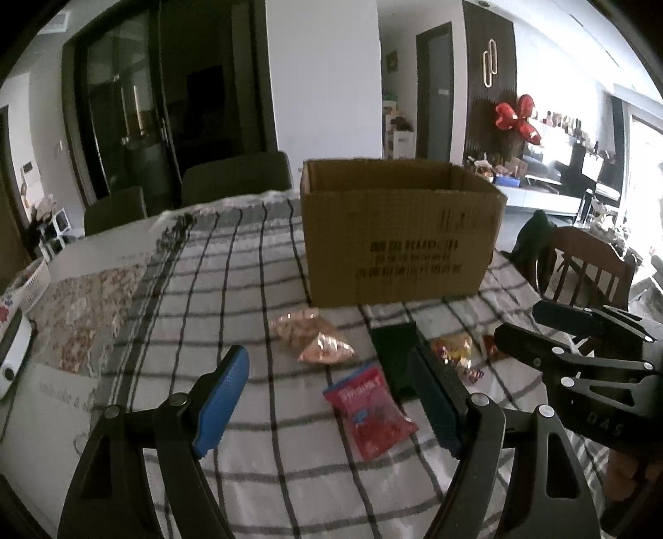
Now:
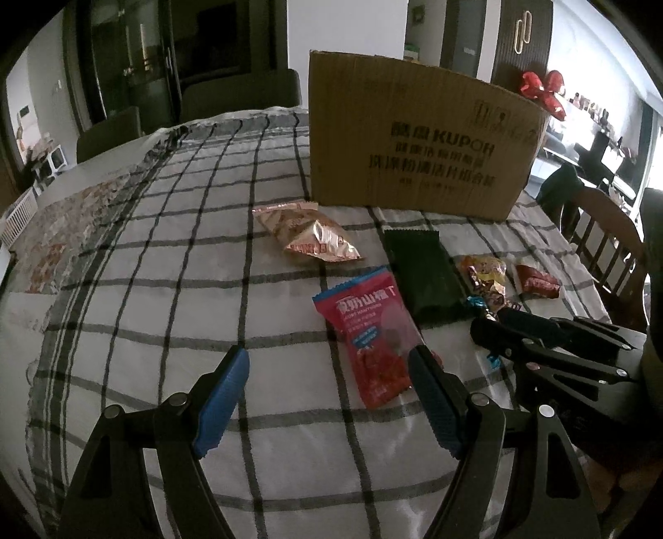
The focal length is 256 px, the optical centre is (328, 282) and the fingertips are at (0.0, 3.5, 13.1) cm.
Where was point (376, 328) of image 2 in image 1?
[367, 409]
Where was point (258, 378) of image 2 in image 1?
[288, 446]
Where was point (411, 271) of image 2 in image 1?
[393, 360]
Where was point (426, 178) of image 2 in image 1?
[402, 278]
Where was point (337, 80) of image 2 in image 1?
[325, 215]
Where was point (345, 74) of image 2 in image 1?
[330, 210]
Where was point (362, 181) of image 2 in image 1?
[351, 288]
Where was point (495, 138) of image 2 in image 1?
[458, 234]
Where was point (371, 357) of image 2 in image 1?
[365, 428]
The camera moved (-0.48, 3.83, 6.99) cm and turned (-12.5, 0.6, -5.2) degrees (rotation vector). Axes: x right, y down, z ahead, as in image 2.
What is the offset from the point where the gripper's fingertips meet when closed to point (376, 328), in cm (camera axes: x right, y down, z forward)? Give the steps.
Match in image 1: (367, 409)
Lens distortion: too large to triangulate
Depth by eye ≈ 14.4 cm
Right of the camera ≈ 2.8 cm
Down from the camera ≈ 2.7 cm
From the fingertips = (right, down, depth) − fingertips = (2.8, 2.7, 14.4) − (0.0, 3.5, 13.1) = (2.8, -0.8, 1.3) cm
Between the fingers? maybe
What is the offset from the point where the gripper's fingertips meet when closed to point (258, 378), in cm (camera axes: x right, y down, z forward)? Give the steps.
Match in image 1: (288, 446)
Lens distortion: too large to triangulate
Depth by eye ≈ 14.4 cm
Right of the camera ≈ -4.3 cm
Down from the camera ≈ 5.9 cm
From the fingertips = (right, down, depth) − fingertips = (-4.3, 5.9, 14.4) − (0.0, 3.5, 13.1) = (-4.3, 2.4, 1.3) cm
Between the fingers? no
